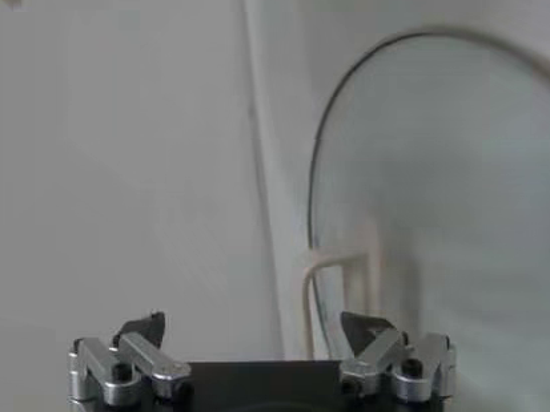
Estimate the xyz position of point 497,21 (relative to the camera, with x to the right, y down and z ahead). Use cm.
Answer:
(8.2, -6.8, 17.2)

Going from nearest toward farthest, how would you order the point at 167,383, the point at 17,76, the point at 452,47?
the point at 167,383 < the point at 452,47 < the point at 17,76

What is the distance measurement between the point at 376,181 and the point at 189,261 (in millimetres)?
307

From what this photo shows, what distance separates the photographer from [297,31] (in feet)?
1.17

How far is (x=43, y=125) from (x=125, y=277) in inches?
7.59

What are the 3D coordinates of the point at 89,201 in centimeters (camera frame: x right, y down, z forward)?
(-21.0, -0.5, 47.7)

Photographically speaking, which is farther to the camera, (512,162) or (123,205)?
(123,205)

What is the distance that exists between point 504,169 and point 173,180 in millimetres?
383

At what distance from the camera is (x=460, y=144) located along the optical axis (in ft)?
0.65

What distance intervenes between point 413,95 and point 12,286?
458 millimetres

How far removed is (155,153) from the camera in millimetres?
492

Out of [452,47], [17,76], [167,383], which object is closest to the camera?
[167,383]

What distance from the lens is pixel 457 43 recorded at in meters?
0.19

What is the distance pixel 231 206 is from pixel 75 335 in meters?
0.24

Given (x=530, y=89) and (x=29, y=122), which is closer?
(x=530, y=89)

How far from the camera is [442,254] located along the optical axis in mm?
222

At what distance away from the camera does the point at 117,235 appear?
490 mm

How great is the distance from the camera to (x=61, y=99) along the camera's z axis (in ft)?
1.49

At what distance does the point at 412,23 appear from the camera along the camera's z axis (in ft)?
0.72

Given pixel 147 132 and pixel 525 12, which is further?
pixel 147 132

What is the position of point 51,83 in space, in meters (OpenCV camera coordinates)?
(-0.241, -0.133, 0.451)

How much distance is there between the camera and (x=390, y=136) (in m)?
0.25

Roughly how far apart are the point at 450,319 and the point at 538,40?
0.13 meters
